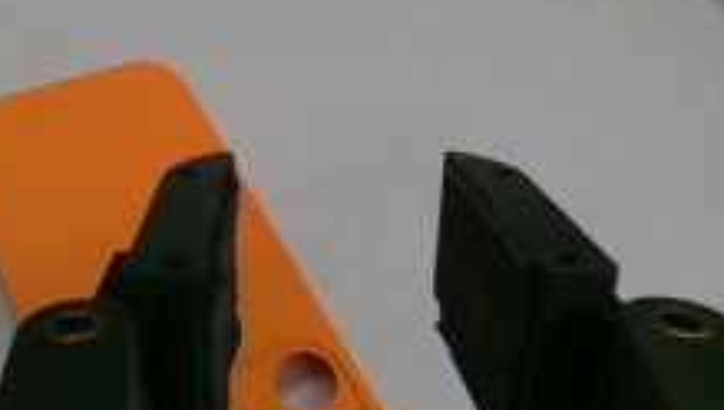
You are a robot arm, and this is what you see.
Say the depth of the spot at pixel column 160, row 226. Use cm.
8.7 centimeters
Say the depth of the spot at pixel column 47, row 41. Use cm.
23.7 centimeters
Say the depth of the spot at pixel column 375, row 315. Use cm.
21.8 centimeters
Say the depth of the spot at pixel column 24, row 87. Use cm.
22.4 centimeters
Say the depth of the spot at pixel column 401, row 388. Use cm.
20.9 centimeters
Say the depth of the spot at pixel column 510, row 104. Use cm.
28.3 centimeters
